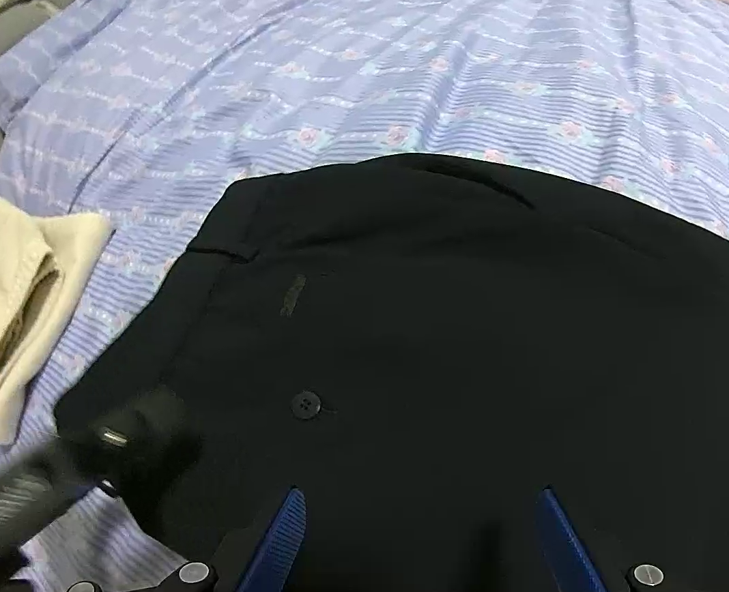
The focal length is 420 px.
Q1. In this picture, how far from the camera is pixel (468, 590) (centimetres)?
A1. 14 centimetres

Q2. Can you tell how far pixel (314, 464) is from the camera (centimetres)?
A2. 19 centimetres

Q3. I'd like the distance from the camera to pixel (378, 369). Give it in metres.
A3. 0.20 metres

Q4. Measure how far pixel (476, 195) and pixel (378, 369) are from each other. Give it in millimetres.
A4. 111 millimetres

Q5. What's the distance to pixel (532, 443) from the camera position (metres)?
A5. 0.16 metres

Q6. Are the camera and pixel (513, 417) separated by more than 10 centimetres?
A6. yes

